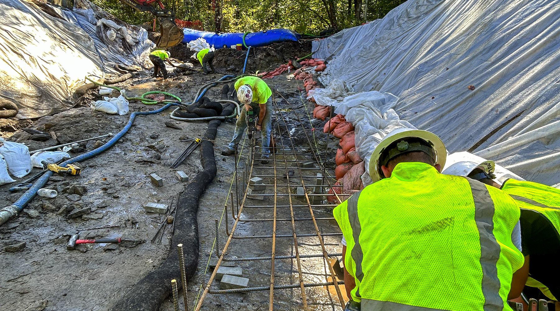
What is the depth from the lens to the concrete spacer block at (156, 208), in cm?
310.0
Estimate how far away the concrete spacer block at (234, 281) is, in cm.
210.2
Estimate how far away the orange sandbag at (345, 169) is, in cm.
386.7
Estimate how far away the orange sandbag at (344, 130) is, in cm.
454.7
